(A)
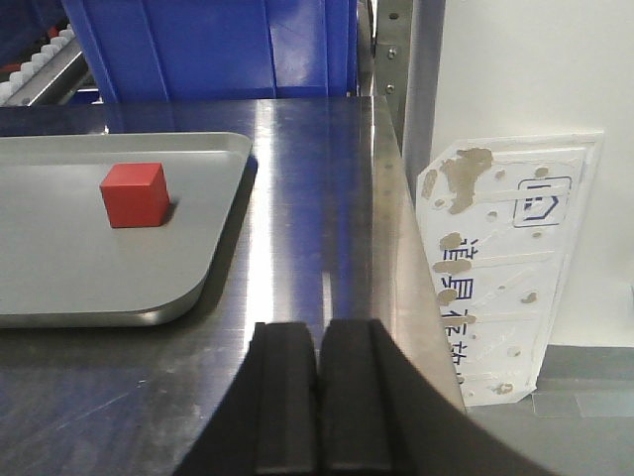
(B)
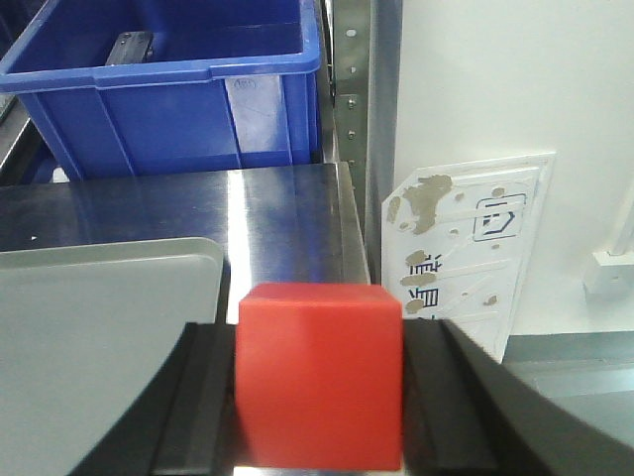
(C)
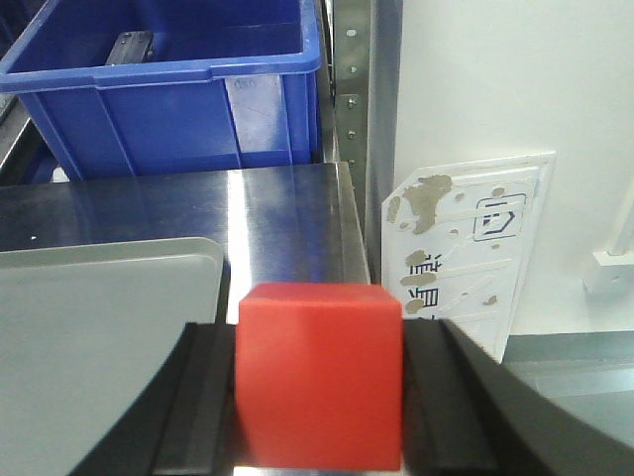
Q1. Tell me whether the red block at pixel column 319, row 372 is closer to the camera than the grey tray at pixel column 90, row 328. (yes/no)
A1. Yes.

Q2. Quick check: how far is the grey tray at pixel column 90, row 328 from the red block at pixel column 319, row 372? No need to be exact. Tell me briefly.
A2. Straight line: 39 cm.

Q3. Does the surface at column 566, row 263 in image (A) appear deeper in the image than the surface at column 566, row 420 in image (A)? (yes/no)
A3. No.

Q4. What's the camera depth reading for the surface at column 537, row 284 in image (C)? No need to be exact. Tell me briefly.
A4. Approximately 109 cm.

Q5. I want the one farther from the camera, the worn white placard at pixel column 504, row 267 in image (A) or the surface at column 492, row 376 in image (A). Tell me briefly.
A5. Farther: the surface at column 492, row 376 in image (A)

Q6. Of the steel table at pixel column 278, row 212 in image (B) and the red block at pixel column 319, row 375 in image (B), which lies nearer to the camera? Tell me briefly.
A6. It looks like the red block is nearer.

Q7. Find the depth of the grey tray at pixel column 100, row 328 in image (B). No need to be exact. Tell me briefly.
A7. 43 cm or so.

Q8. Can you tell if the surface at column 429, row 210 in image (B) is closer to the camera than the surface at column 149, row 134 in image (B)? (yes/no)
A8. No.

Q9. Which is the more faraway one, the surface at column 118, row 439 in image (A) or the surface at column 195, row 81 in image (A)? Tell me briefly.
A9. The surface at column 195, row 81 in image (A) is the more distant one.

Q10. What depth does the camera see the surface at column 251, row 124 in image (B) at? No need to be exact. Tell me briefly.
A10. About 58 cm.

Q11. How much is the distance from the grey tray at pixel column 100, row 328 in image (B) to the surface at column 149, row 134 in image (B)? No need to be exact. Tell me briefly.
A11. It comes to 24 cm.

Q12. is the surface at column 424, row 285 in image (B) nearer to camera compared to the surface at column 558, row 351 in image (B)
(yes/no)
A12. Yes.

